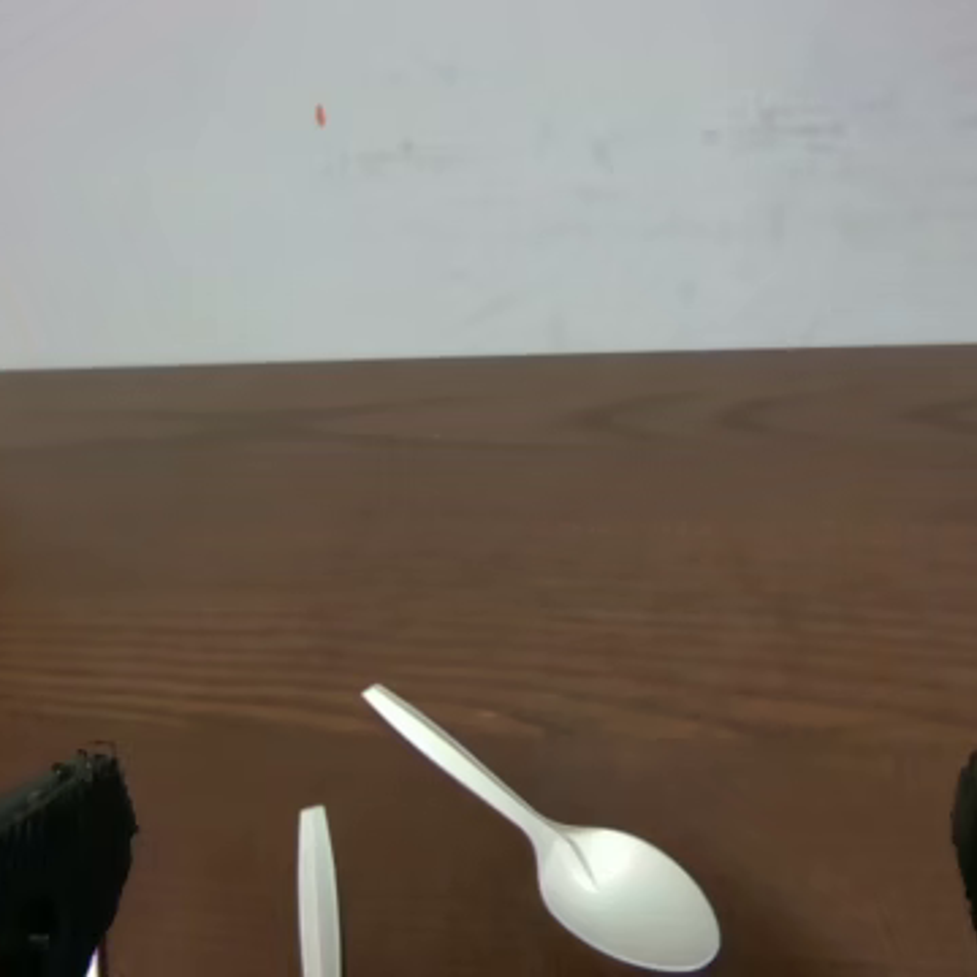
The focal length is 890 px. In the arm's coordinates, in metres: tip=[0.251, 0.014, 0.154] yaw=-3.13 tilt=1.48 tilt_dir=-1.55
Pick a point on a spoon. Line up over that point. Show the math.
Spoon: at (625, 899)
Going straight down, the gripper lands: below the picture
Offset right in the picture ≈ 0.018 m
Offset up in the picture ≈ 0.094 m
Picture right, in the arm's axes = (cos(yaw), sin(yaw)) = (cos(-3.13), sin(-3.13)) = (-1.000, -0.012)
Picture up, in the arm's axes = (-sin(yaw), cos(yaw)) = (0.012, -1.000)
Move = offset right × picture right + offset up × picture up = 0.018 × (-1.000, -0.012) + 0.094 × (0.012, -1.000) = (-0.017, -0.094) m
Target = tip + move = (0.251, 0.014) + (-0.017, -0.094) = (0.234, -0.080) m
Length of the move = √((-0.017)² + (-0.094)²) = 0.096 m
Lined up before the move (within 0.02 m)? 0.096 ≥ 0.02, so no
